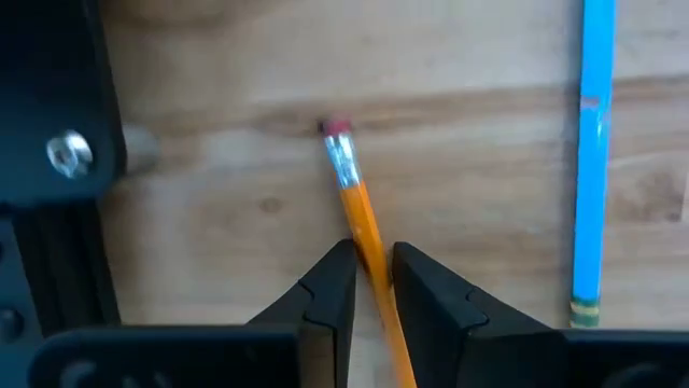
- Seen from the wrist camera, if the gripper carried a box over to the blue pencil near column 591, row 162, which way would the gripper move, right or left?
- Right.
- If x runs from the photo's left edge rightward, is the blue pencil near column 591, row 162's x minus the orange pencil near column 359, row 210's x positive?
- Yes.
